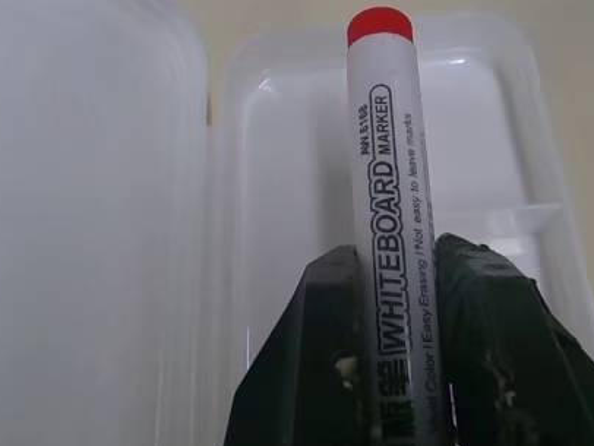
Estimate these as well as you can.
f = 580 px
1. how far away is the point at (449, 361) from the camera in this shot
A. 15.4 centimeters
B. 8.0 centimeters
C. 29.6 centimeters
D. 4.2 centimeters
B
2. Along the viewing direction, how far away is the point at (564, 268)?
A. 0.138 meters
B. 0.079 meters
A
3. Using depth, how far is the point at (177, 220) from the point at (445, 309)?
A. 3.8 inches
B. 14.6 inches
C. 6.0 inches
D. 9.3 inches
A
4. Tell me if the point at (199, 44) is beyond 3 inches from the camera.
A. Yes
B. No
A
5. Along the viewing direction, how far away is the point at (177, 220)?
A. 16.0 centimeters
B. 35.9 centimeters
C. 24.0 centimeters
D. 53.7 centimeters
A
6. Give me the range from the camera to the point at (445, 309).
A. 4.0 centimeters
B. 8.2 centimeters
B
